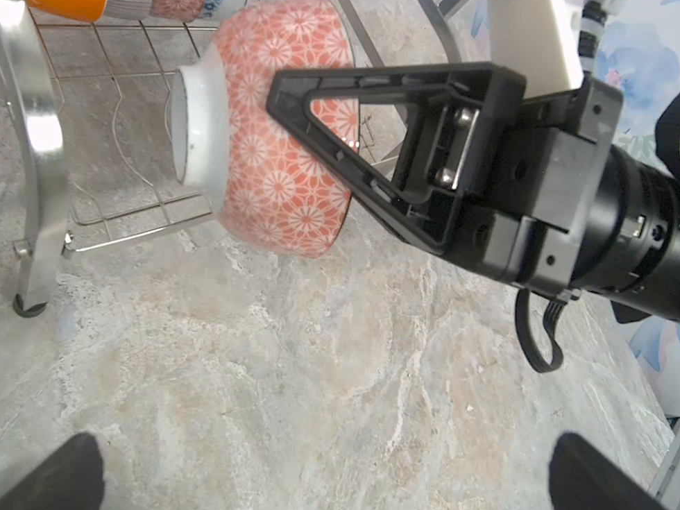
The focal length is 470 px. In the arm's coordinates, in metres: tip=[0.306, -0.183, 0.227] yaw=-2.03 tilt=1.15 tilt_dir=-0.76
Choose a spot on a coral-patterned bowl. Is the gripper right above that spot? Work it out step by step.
Coral-patterned bowl: pixel (279, 200)
Going straight down, the gripper lands at: (95, 502)
Offset right in the picture ≈ 0.010 m
Offset up in the picture ≈ 0.088 m
Picture right, in the arm's axes = (cos(yaw), sin(yaw)) = (cos(-2.03), sin(-2.03)) = (-0.443, -0.896)
Picture up, in the arm's axes = (-sin(yaw), cos(yaw)) = (0.896, -0.443)
Move = offset right × picture right + offset up × picture up = 0.010 × (-0.443, -0.896) + 0.088 × (0.896, -0.443) = (0.074, -0.048) m
Goal = tip + move = (0.306, -0.183) + (0.074, -0.048) = (0.380, -0.231) m
Length of the move = √(0.074² + (-0.048)²) = 0.088 m
Lined up (within 0.02 m)? 0.088 ≥ 0.02, so no
